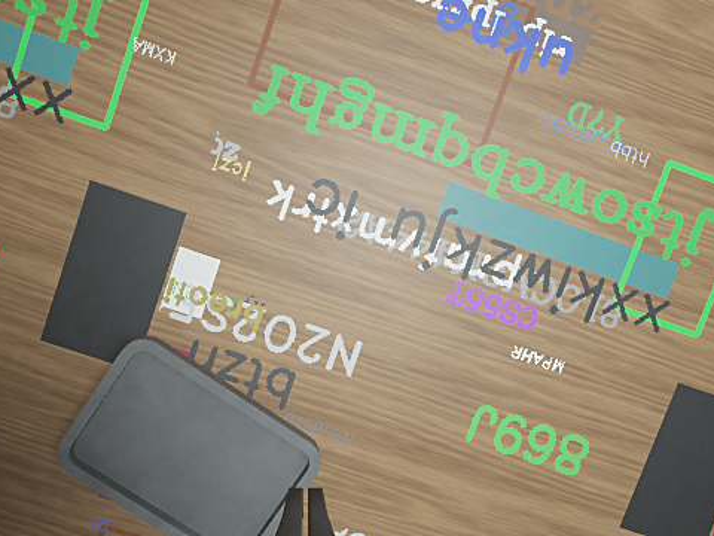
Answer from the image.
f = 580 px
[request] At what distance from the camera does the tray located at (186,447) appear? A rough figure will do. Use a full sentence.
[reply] Seen from the camera, the tray located at (186,447) lies at a depth of 361 millimetres.
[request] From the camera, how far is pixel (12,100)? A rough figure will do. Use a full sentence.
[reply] In camera coordinates, pixel (12,100) has a depth of 332 millimetres.
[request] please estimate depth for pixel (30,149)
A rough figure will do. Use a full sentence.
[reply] The distance from the camera to pixel (30,149) is 336 millimetres.
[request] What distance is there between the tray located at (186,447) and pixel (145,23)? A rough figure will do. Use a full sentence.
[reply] The tray located at (186,447) and pixel (145,23) sit about 260 millimetres from each other.
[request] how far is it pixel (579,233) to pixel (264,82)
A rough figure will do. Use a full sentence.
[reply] Measured in 3D, the distance from pixel (579,233) to pixel (264,82) is 217 millimetres.
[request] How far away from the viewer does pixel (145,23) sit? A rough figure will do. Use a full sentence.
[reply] Looking through the camera, pixel (145,23) is about 337 millimetres away.
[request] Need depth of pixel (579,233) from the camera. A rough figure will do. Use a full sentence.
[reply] The camera is separated from pixel (579,233) by 378 millimetres.
